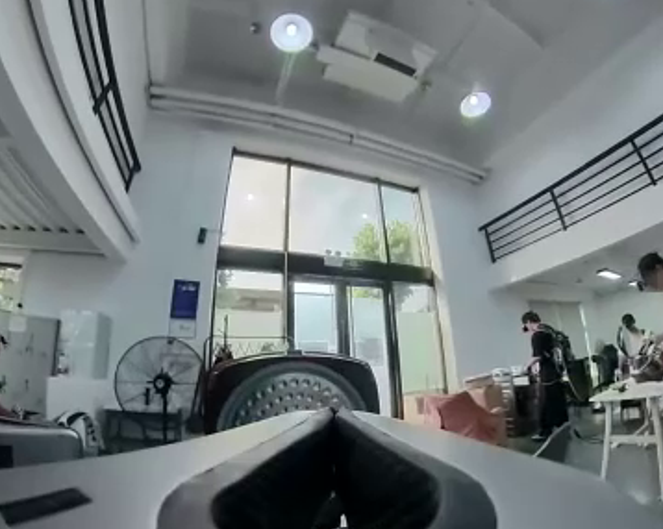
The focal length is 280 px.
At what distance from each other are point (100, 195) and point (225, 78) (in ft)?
10.609

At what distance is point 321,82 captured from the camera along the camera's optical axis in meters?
4.308

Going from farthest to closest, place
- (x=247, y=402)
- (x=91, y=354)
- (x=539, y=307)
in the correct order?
(x=539, y=307) > (x=91, y=354) > (x=247, y=402)

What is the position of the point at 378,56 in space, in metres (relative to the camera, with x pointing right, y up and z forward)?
(0.563, 2.562, 2.982)

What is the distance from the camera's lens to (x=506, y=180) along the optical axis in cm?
463.3

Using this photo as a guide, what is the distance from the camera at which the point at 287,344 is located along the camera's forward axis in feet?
10.313

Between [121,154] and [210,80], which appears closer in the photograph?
[121,154]

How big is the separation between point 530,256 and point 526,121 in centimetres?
249.0

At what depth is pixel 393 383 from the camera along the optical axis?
3763 millimetres

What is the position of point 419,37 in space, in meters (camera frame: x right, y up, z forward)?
(1.366, 3.621, 3.667)

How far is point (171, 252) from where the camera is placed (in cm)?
307.1

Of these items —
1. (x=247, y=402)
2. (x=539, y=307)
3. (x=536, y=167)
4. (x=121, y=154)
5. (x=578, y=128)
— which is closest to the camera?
(x=247, y=402)

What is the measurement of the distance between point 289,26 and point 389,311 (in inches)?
160.57

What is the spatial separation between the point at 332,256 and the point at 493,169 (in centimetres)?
373.3

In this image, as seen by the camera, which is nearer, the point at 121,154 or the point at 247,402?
the point at 247,402

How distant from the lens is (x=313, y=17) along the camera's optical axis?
3352 mm

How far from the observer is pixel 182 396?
99.51 inches

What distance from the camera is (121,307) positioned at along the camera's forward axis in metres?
2.649

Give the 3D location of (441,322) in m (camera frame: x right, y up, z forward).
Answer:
(1.788, -0.940, 4.292)

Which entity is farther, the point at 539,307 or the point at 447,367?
the point at 539,307

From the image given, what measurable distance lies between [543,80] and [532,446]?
5.725 m

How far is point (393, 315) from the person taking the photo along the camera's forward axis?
4.140 m

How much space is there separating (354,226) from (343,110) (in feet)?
7.108
